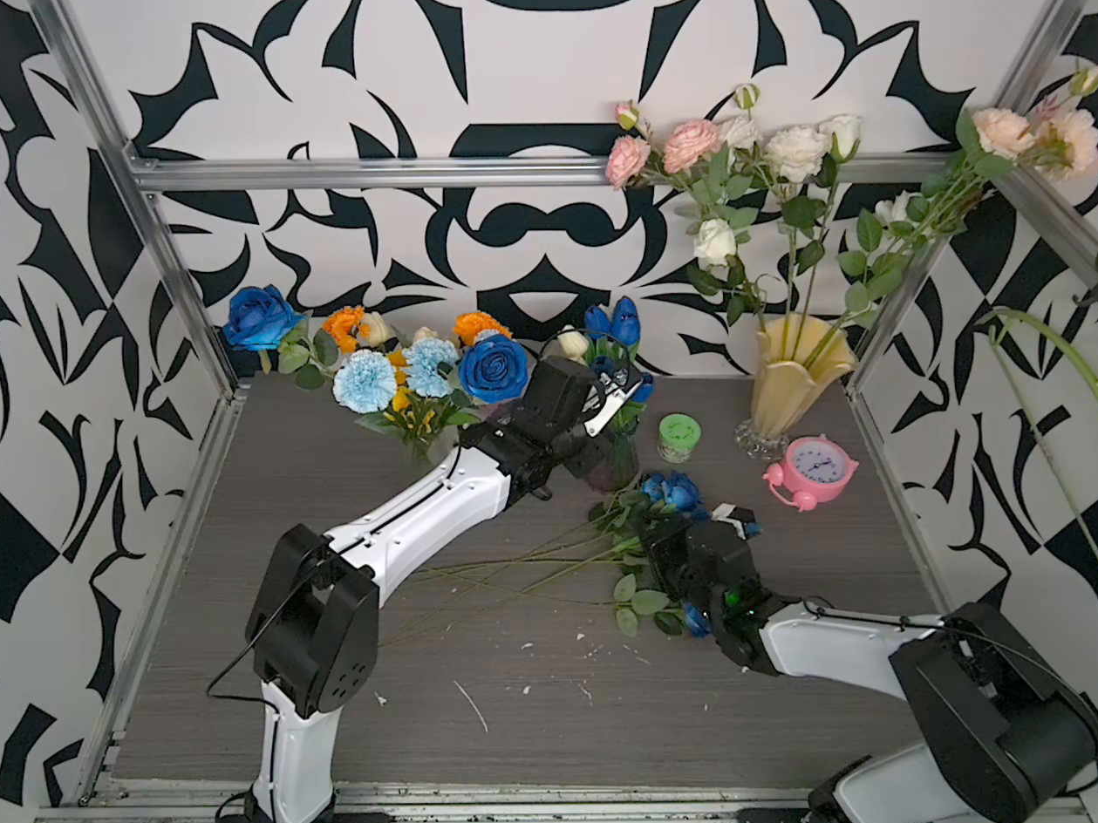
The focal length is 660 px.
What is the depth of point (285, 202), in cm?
100.0
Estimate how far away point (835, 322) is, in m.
1.005
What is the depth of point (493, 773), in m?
0.807
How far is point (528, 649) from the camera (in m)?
0.906
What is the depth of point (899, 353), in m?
1.158
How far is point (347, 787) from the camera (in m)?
0.804
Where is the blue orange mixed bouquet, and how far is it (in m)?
(411, 380), 0.735 m
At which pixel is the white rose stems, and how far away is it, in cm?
(801, 159), 87.1 cm
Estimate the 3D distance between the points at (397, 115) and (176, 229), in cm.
39.7
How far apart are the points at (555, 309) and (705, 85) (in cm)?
41.0
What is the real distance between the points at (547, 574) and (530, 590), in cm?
3.3
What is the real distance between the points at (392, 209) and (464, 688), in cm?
70.8
